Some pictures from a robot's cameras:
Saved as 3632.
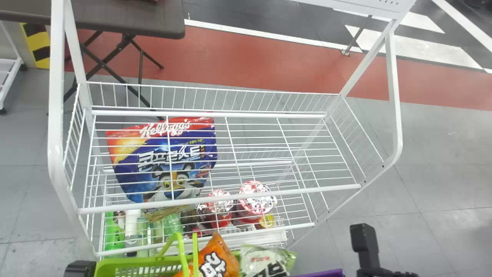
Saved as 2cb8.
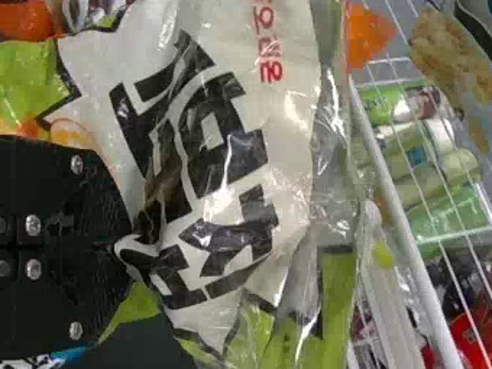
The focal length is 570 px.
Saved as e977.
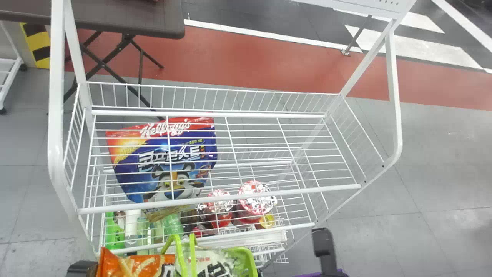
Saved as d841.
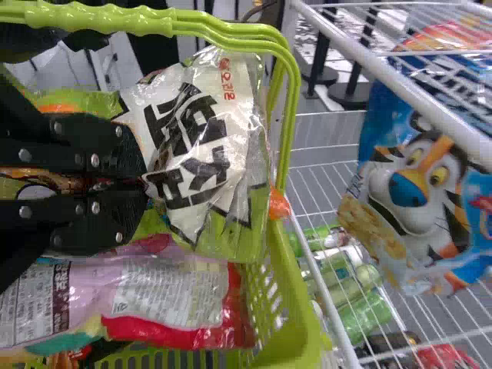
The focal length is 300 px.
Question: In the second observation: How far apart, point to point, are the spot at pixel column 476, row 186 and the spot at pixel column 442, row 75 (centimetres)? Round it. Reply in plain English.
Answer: I'd say 29 centimetres.

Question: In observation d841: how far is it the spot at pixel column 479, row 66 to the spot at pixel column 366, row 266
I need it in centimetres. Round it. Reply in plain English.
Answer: roughly 46 centimetres

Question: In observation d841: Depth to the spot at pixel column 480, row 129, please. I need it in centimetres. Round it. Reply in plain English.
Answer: I'd estimate 30 centimetres.

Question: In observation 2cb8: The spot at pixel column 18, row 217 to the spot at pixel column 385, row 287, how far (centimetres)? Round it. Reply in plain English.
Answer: Around 58 centimetres, point to point.

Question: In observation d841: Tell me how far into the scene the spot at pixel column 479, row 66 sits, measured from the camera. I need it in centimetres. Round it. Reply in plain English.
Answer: Estimated at 33 centimetres.

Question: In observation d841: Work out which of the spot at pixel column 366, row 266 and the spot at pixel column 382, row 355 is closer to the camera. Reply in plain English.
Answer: The spot at pixel column 382, row 355 sits closer.

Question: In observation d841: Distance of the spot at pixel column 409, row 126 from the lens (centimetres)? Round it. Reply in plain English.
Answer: Its depth is about 37 centimetres.

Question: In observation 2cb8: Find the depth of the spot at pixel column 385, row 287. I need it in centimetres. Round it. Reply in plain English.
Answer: Close to 67 centimetres.

